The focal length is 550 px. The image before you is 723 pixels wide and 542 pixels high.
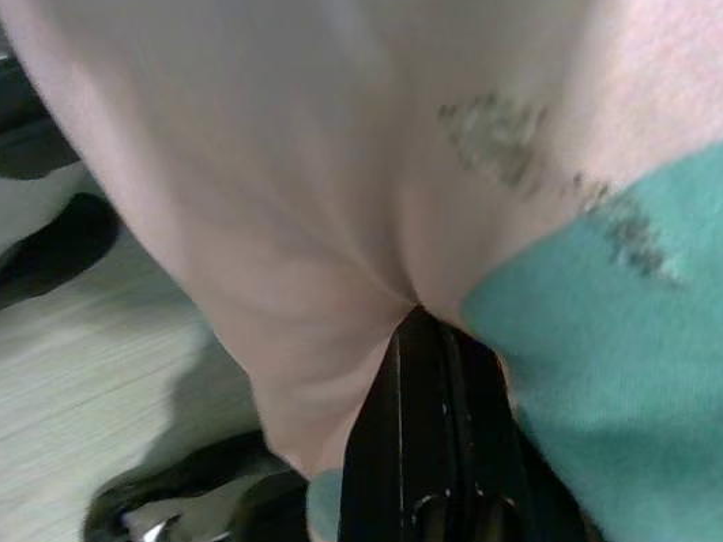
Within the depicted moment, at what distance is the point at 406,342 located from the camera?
0.267 ft

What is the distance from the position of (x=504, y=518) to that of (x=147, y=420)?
0.580 meters

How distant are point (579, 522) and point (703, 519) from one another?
13 millimetres

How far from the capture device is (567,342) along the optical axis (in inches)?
2.47

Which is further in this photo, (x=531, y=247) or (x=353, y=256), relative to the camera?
(x=353, y=256)

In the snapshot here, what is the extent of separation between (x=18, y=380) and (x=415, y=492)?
1.933ft

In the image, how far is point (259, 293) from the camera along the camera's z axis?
11.6cm

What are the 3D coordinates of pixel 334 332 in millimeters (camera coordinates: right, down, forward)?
(-5, 12, 111)

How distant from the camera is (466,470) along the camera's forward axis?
0.067 metres

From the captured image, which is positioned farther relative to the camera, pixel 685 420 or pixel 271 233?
pixel 271 233

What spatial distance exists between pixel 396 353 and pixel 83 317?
0.546 metres

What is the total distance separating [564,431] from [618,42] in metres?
0.045

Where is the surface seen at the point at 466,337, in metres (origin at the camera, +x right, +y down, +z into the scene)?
(0.015, 0.009, 0.079)

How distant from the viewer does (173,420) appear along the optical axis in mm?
587

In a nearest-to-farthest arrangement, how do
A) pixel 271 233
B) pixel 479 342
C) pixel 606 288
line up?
pixel 606 288 → pixel 479 342 → pixel 271 233

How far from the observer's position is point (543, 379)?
0.068 meters

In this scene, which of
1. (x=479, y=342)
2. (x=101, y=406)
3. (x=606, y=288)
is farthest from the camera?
(x=101, y=406)

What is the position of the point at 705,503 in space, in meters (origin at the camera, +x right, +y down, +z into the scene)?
(0.038, 0.026, 0.060)

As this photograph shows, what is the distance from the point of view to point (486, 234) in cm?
6.5

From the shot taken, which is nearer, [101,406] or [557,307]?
[557,307]

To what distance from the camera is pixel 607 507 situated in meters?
0.066

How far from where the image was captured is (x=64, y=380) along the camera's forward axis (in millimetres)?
558
